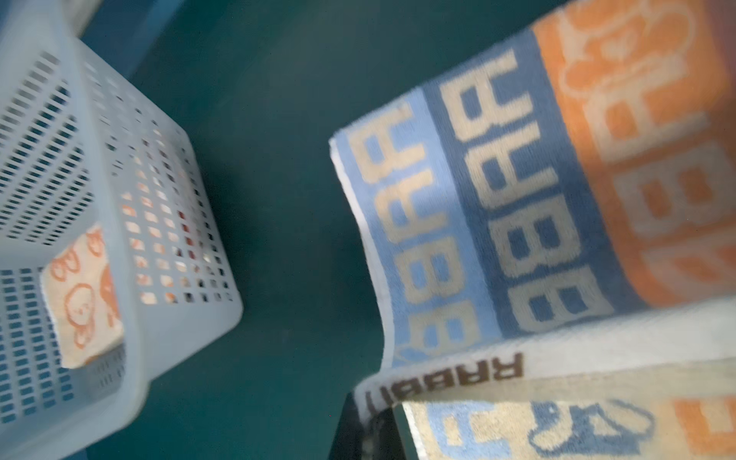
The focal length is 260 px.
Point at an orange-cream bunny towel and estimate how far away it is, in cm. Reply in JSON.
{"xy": [80, 299], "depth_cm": 26.7}
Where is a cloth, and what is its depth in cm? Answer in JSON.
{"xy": [540, 181], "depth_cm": 14.3}
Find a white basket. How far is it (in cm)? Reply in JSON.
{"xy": [98, 157], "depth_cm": 14.1}
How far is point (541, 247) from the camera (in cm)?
14.2
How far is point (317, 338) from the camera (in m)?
0.204
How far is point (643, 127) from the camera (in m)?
0.128
